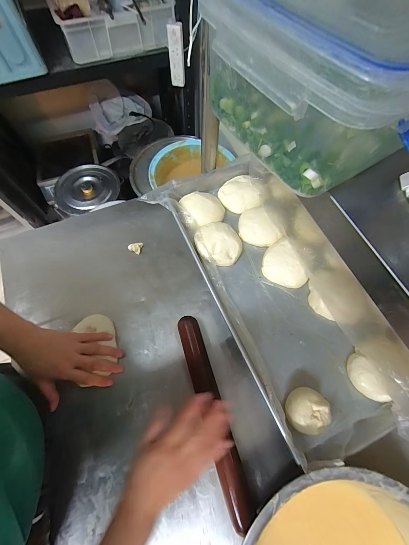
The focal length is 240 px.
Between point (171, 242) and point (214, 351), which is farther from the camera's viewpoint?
point (171, 242)

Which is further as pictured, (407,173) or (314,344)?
(314,344)

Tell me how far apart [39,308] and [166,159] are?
819mm

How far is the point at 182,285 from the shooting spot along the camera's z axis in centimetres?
51.4

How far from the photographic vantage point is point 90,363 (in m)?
0.410

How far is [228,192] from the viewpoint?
0.583 metres

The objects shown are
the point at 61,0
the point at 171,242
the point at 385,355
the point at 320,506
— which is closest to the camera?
the point at 320,506

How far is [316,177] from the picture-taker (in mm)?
214

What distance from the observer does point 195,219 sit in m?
0.542

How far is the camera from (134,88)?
1.556 metres

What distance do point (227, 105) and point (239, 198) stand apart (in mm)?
328

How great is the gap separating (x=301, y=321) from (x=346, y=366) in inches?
4.39

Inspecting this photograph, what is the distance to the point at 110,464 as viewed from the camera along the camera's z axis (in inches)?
15.27

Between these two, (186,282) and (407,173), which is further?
(186,282)

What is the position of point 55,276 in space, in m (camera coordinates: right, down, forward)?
(-0.337, 0.009, 0.534)

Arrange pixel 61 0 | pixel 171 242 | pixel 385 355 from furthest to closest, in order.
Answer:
pixel 61 0 > pixel 171 242 > pixel 385 355

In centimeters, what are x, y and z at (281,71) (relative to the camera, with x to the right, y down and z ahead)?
(5.4, -14.1, 16.6)

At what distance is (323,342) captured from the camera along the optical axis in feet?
1.553

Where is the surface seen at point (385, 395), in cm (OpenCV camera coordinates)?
(32.0, 21.8, 41.7)

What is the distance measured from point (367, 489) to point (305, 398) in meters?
0.145

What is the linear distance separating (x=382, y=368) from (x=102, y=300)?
1.824 ft

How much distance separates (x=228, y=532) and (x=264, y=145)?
541 mm

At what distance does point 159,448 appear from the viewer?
12.02 inches
